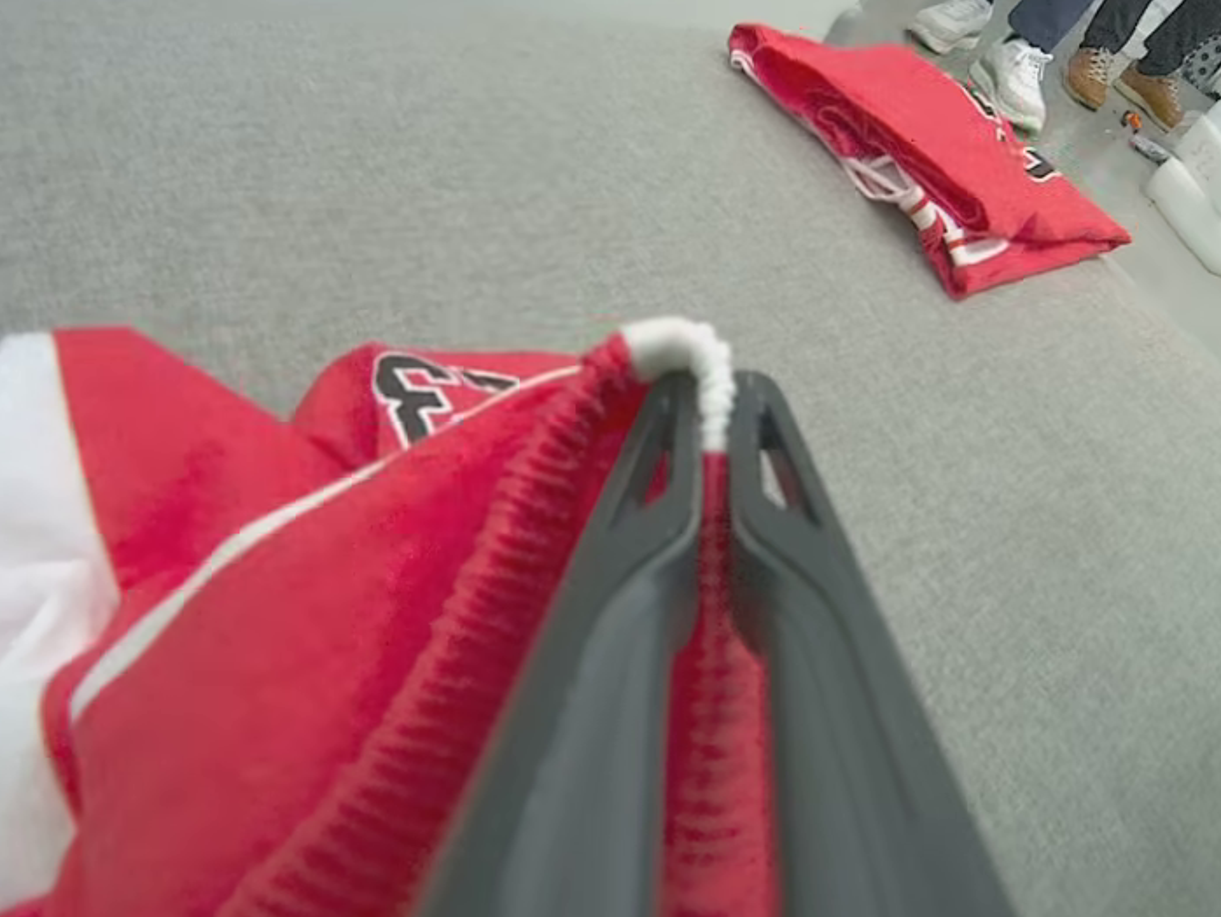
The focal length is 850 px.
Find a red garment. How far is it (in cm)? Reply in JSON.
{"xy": [933, 154], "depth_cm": 39.7}
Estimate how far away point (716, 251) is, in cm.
32.1
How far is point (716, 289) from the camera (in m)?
0.303
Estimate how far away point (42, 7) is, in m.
0.264
